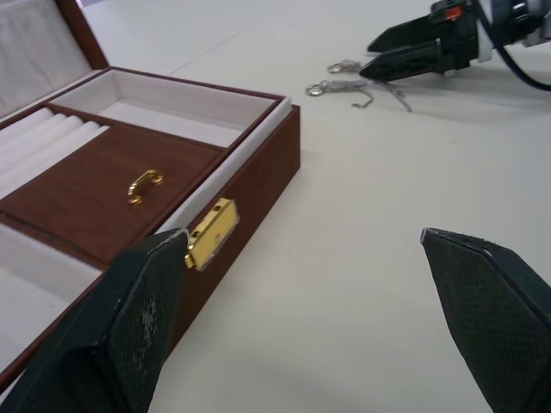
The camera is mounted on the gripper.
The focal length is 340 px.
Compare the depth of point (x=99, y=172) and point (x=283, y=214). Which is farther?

Point (x=283, y=214).

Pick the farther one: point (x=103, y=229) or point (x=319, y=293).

Point (x=319, y=293).

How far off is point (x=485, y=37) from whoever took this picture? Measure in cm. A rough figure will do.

28 centimeters.

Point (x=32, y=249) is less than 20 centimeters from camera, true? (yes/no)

Yes.

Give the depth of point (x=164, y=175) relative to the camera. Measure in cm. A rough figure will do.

16 centimeters.

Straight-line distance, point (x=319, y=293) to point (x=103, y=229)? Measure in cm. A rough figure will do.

11 centimeters.

